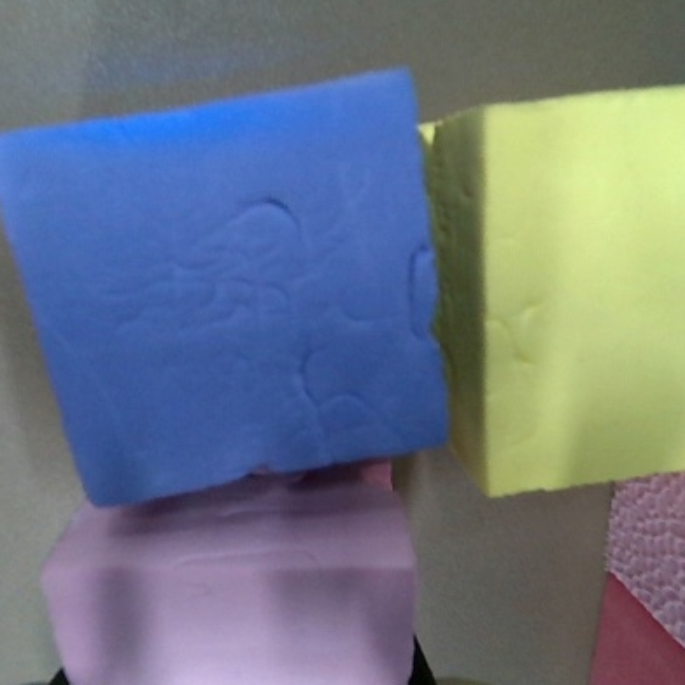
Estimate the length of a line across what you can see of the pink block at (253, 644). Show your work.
Real span ≈ 5.9 cm
Endpoints: (62, 661), (413, 631)
Apparent span = sqrt((413 - 62)^2 + (661 - 631)^2) = 352 px
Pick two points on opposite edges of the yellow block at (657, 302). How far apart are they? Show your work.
Real span ≈ 6.1 cm
Endpoints: (633, 91), (676, 470)
Apparent span = sqrt((676 - 633)^2 + (470 - 91)^2) = 381 px
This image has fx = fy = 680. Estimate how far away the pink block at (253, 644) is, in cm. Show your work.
Depth = focal length * real span / apparent span = 680 * 5.9 / 352 = 11.4 cm
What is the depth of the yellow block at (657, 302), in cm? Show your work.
Depth = focal length * real span / apparent span = 680 * 6.1 / 381 = 10.9 cm
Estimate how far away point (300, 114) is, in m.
0.091
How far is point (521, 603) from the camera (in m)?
0.195
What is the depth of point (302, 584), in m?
0.107
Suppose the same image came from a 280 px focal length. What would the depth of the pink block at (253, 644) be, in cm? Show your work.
Depth = focal length * real span / apparent span = 280 * 5.9 / 352 = 4.7 cm
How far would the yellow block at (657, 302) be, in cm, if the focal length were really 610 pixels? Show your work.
Depth = focal length * real span / apparent span = 610 * 6.1 / 381 = 9.8 cm
